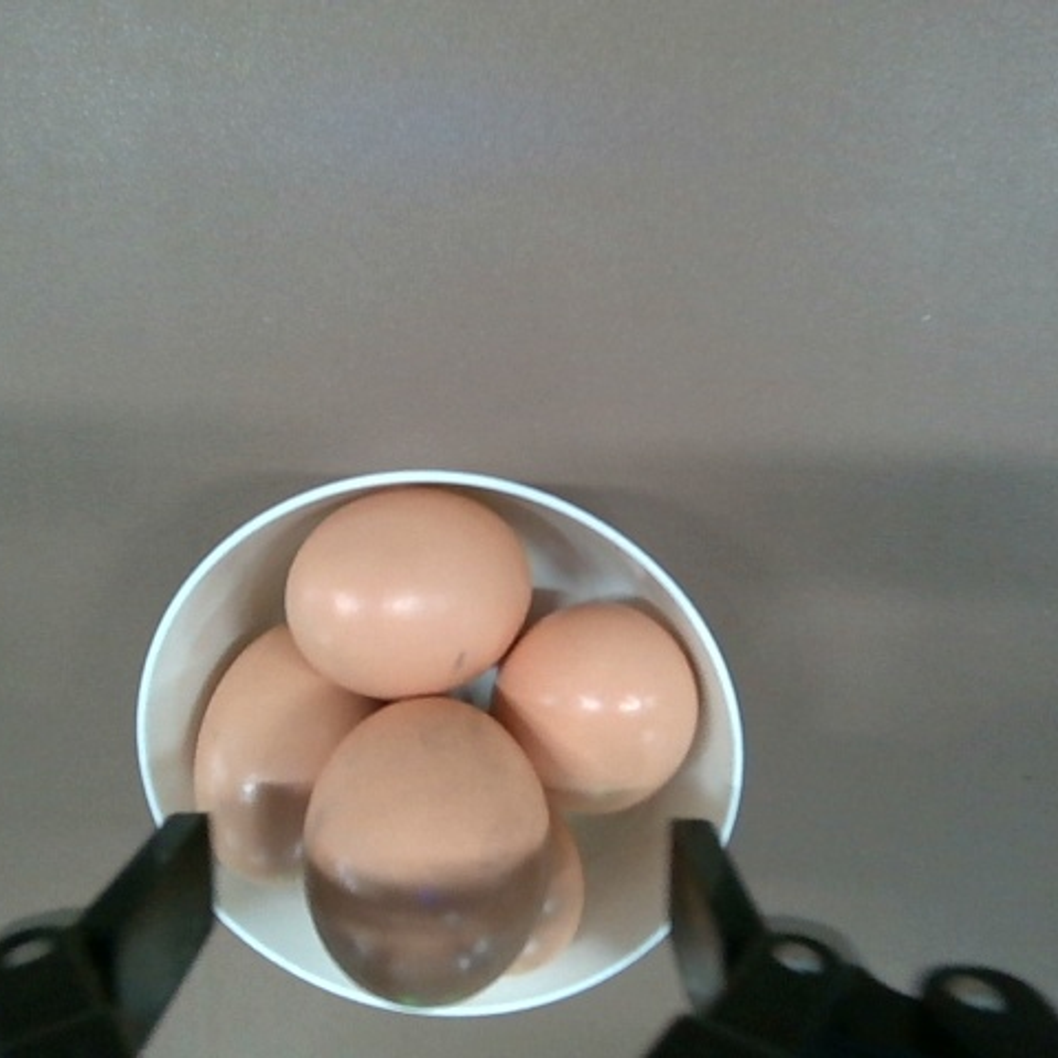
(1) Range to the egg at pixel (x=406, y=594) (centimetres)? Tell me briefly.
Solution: About 15.1 cm from the camera.
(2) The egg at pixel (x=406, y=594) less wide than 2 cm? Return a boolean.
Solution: False
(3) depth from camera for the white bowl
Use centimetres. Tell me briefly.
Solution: Looks like 17.5 cm.
